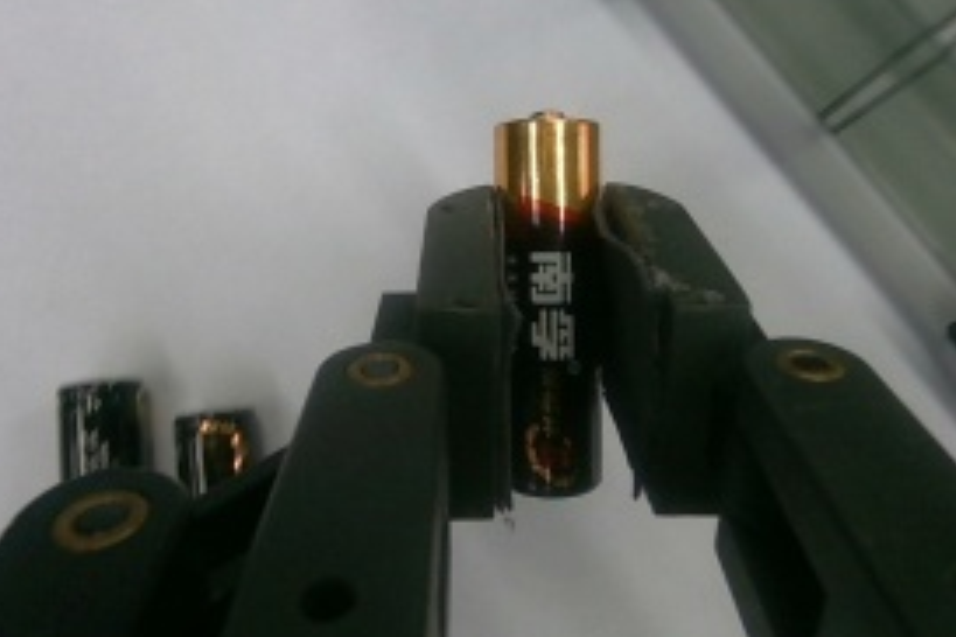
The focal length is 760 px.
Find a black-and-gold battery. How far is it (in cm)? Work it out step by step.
Pixel: (548, 173)
Edges: (548, 113), (548, 495)
Apparent size = 495 − 113 = 382 px
Actual size ≈ 4.6 cm
Distance from the camera = focal length × actual size ÷ apparent size = 760 × 4.6 ÷ 382 = 9.2 cm
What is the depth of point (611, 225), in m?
0.091
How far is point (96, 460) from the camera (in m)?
0.128
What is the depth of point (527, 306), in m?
0.091
